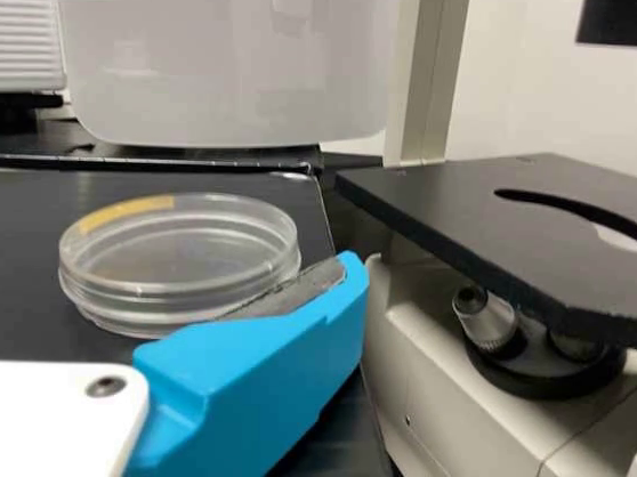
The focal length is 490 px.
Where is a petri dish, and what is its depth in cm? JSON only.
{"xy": [155, 265], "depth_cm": 21.5}
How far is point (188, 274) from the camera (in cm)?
21.0
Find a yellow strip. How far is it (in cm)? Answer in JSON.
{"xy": [161, 200], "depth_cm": 25.7}
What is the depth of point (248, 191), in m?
0.330
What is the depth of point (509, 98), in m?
0.807
